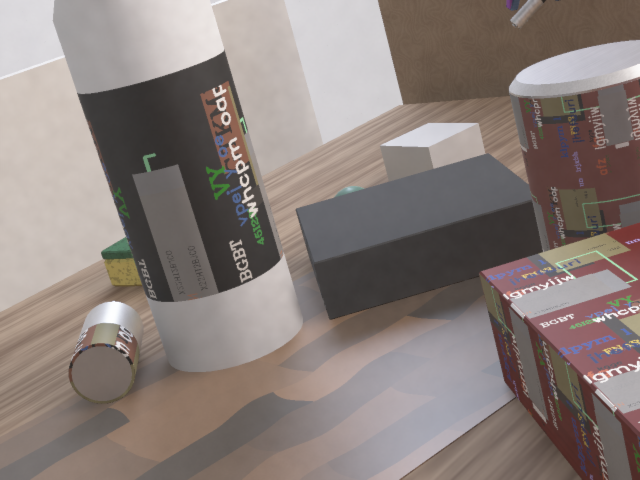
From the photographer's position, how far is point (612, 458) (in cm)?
31.9

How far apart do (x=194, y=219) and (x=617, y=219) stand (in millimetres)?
198

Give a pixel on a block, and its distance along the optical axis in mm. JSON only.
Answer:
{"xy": [431, 148], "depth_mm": 720}

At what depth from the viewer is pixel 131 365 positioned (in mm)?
531

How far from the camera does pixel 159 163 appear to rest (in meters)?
0.51

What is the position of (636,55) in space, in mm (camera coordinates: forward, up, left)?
(456, 79, -136)

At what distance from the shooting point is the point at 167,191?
1.671ft

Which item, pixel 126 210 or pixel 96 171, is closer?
pixel 126 210

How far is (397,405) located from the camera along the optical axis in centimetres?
45.2

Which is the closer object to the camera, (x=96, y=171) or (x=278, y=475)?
(x=278, y=475)

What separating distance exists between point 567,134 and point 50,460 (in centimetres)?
27.6

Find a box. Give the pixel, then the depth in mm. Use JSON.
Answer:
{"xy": [418, 233], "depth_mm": 554}

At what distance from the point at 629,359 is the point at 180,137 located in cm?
25.3

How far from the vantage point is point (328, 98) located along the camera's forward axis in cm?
356.3

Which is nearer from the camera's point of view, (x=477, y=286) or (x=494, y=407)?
(x=494, y=407)

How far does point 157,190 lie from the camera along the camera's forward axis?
51.0cm

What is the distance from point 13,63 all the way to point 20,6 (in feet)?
0.56

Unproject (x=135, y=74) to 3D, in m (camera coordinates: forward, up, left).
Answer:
(0.492, 0.077, 0.086)

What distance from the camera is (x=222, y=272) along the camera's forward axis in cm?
52.4
